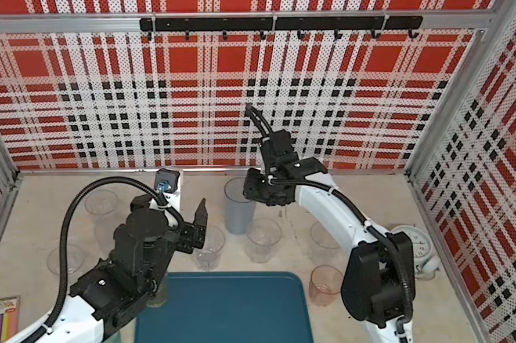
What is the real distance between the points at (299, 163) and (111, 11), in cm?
52.0
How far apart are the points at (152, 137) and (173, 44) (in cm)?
29.5
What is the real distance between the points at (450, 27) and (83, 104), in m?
0.88
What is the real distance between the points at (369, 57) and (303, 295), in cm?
58.3
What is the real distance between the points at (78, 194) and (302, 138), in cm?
78.3
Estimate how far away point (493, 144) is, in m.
0.95
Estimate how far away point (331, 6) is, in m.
0.90
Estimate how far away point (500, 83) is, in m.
0.93
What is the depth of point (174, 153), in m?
1.26
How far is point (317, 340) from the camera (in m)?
0.91
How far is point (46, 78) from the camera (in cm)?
104.0
